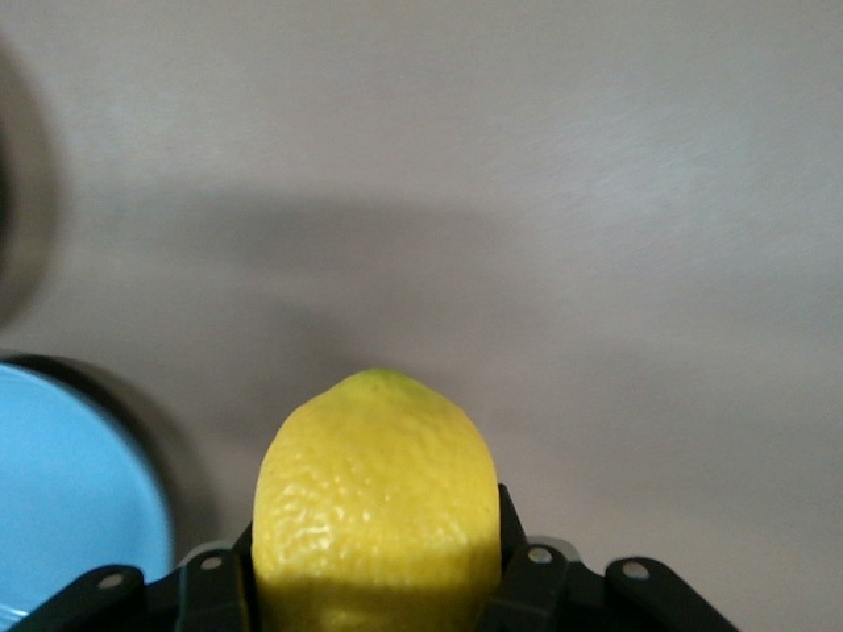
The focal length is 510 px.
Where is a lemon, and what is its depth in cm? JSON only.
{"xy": [376, 526], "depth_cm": 10.7}
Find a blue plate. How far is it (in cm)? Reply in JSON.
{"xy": [83, 503], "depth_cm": 29.2}
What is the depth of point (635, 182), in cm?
23.6
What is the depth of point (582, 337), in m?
0.254
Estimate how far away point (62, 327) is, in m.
0.280
